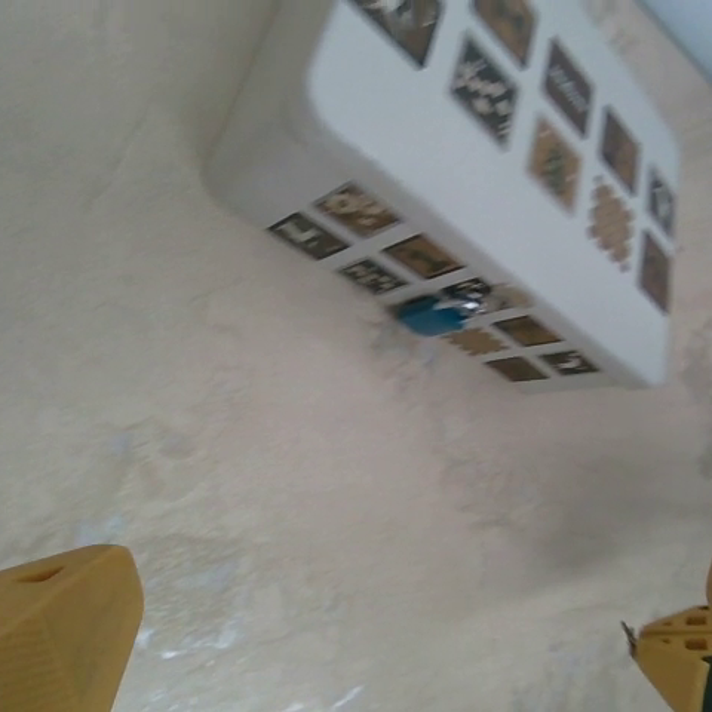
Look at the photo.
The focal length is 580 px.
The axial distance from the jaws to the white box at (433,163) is 5.9 inches.
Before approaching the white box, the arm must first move 0.2 inches right and 1.6 inches up.
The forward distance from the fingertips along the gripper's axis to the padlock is 7.4 inches.
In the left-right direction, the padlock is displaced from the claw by 0.4 inches right.
